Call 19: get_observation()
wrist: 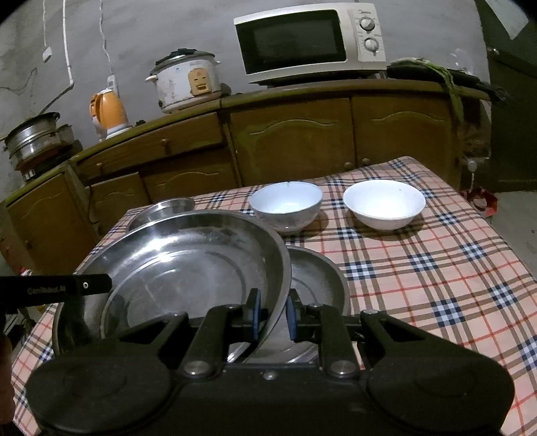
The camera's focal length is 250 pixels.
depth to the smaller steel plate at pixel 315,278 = 34 centimetres
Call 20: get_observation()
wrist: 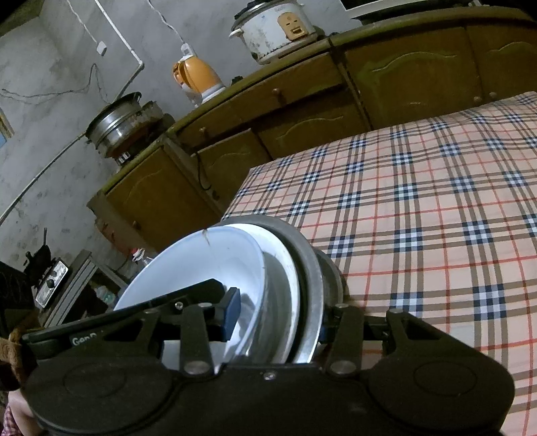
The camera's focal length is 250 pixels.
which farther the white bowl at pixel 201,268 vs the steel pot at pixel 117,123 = the steel pot
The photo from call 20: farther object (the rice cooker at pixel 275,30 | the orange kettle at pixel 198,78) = the orange kettle
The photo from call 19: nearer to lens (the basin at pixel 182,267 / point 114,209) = the basin at pixel 182,267
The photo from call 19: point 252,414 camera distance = 4 centimetres
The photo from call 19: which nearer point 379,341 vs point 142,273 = point 379,341
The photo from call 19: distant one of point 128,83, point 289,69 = point 128,83
